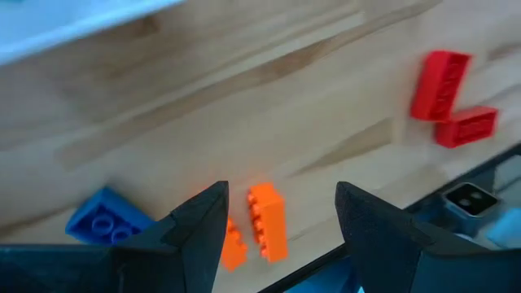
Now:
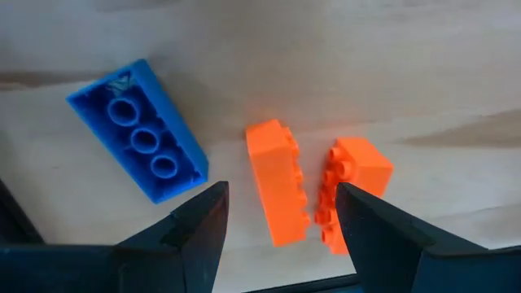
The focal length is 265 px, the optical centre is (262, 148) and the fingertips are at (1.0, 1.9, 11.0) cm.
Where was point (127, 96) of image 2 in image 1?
[102, 215]
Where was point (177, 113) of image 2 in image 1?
[139, 211]
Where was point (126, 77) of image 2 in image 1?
[99, 204]
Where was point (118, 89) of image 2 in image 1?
[95, 212]
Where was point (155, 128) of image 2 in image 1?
[124, 227]
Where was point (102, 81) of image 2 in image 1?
[86, 212]
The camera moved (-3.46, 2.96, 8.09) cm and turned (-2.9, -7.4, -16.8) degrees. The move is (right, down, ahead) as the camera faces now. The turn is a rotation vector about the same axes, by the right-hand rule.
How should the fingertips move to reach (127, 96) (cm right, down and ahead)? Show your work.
Match in image 1: (102, 215)
Lens distortion: small
With the camera's turn undone = (102, 215) rotated by (2.9, 7.4, 16.8) degrees = (137, 157)
Shift in y = 157 - 96 = 61 px
Pixels from centre = 157 - 148 = 9 px
Depth = (focal length * move down - pixels from centre * move ahead) / shift = (265 * 2.96 - 9 * 8.09) / 61 = (784.4 - 72.81) / 61 = 711.59 / 61 = 11.7 cm
Right of the camera = (x - centre x) * depth / focal length = (127 - 262) * 11.7 / 265 = -6.0 cm
Down from the camera = (y - centre y) * depth / focal length = (96 - 148) * 11.7 / 265 = -2.3 cm
From the fingertips = (right, down, depth) - fingertips = (-6.0, -2.3, 11.7) - (1.0, 1.9, 11.0) = (-7.0, -4.2, 0.7) cm
Between the fingers? no
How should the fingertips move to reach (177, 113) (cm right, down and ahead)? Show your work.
Match in image 1: (139, 211)
Lens distortion: small
With the camera's turn undone = (139, 211) rotated by (2.9, 7.4, 16.8) degrees = (169, 163)
Shift in y = 163 - 113 = 50 px
Pixels from centre = 163 - 148 = 15 px
Depth = (focal length * move down - pixels from centre * move ahead) / shift = (265 * 2.96 - 15 * 8.09) / 50 = (784.4 - 121.35) / 50 = 663.05 / 50 = 13.3 cm
Right of the camera = (x - centre x) * depth / focal length = (177 - 262) * 13.3 / 265 = -4.3 cm
Down from the camera = (y - centre y) * depth / focal length = (113 - 148) * 13.3 / 265 = -1.8 cm
From the fingertips = (right, down, depth) - fingertips = (-4.3, -1.8, 13.3) - (1.0, 1.9, 11.0) = (-5.3, -3.7, 2.3) cm
Between the fingers? no
